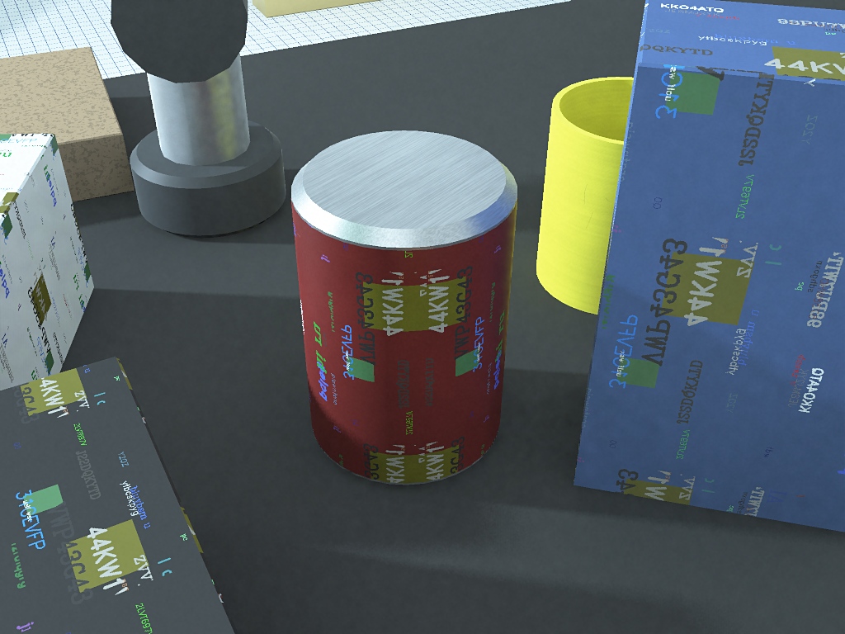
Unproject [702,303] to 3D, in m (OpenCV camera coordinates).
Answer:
(0.085, -0.004, 0.279)

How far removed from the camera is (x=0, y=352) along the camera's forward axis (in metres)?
0.33

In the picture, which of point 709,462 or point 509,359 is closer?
point 709,462

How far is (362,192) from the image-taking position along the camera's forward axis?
28.9cm

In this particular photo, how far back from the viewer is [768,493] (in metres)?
0.32

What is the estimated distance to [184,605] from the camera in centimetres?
20.3

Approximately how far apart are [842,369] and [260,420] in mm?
212

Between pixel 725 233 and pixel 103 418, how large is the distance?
0.18 meters

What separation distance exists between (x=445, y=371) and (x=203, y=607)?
12.4 cm

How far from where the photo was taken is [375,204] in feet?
0.93

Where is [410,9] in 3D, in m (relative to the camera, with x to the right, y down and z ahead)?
(-0.037, -0.962, 2.870)

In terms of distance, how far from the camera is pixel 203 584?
0.682 feet

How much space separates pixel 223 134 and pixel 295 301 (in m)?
0.10

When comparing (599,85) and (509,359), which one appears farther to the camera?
(599,85)

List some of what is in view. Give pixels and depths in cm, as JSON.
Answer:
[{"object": "can", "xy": [404, 300], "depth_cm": 28.3}]

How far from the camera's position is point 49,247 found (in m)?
0.38

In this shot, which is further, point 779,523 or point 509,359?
point 509,359

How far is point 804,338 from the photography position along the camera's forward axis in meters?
0.28
